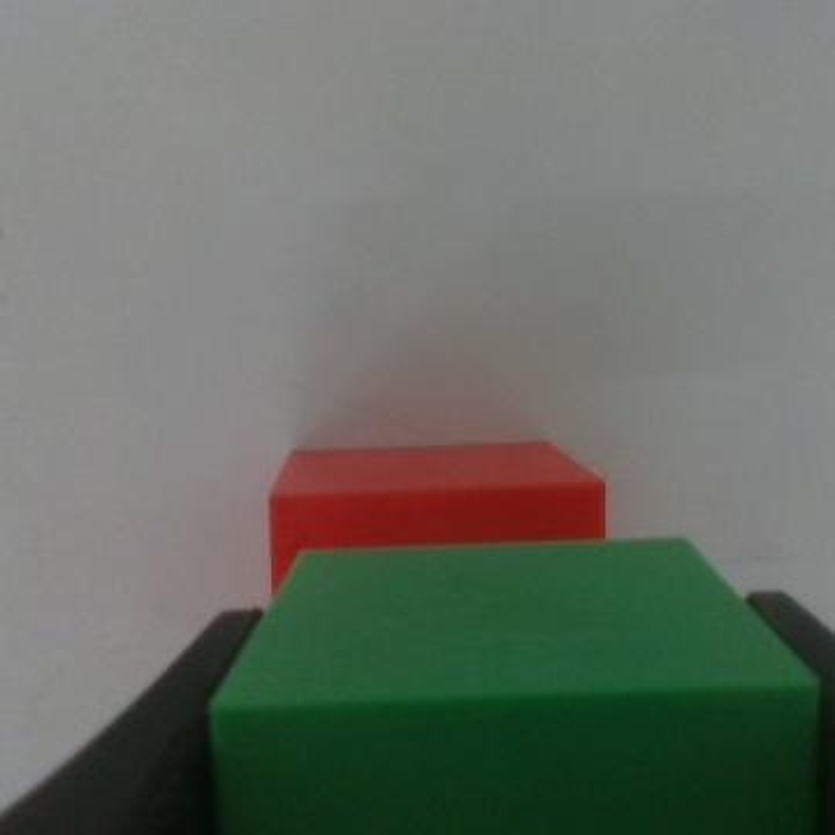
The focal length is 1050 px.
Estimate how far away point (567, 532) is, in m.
0.173
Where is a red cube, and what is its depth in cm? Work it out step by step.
Position in the image: (478, 490)
Edge pixels: (269, 523), (589, 471)
Size in the image = sqrt((589 - 269)**2 + (523 - 471)**2) = 324 px
Real size ~ 5.4 cm
Distance = focal length * real size / size in the image = 1050 * 5.4 / 324 = 17.5 cm
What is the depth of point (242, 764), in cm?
8.9
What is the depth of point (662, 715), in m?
0.097
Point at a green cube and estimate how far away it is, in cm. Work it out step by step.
Position in the image: (541, 685)
Edge pixels: (221, 687), (817, 687)
Size in the image = 817 - 221 = 596 px
Real size ~ 5.2 cm
Distance = focal length * real size / size in the image = 1050 * 5.2 / 596 = 9.2 cm
